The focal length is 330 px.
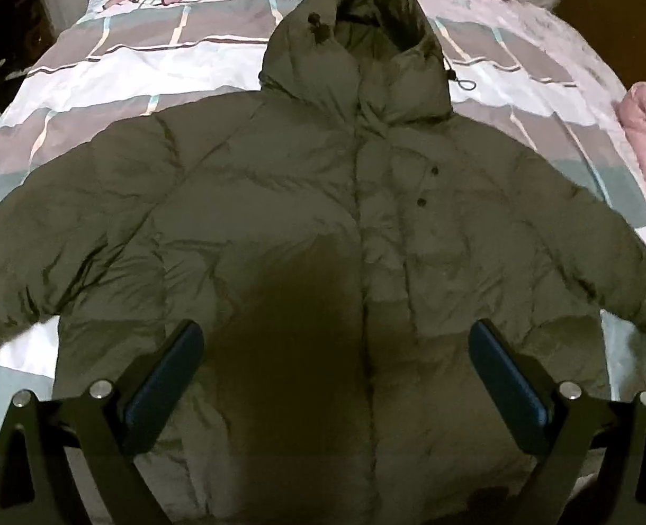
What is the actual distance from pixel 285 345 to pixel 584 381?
1.095ft

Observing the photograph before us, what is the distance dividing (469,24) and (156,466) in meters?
1.027

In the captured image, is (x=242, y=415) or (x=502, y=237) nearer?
(x=242, y=415)

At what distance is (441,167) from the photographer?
1.233 feet

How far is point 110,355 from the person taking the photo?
0.732ft

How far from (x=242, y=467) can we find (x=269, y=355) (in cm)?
9.8

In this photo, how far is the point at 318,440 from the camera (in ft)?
0.756

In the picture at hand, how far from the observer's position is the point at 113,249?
26.6 centimetres

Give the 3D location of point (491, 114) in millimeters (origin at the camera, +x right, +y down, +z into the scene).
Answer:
(289, -249, 463)

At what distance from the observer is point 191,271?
28.3cm

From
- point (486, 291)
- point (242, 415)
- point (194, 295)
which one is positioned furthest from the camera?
point (486, 291)

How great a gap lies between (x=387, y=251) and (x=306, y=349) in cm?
13.1

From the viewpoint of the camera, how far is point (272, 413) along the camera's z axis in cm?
23.5

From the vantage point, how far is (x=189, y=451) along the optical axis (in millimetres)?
204

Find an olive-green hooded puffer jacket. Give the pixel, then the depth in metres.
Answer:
(312,221), 0.324 metres

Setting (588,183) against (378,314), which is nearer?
(378,314)

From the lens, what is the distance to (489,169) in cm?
38.4

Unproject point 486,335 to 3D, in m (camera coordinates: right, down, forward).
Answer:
(0.055, 0.026, 0.099)
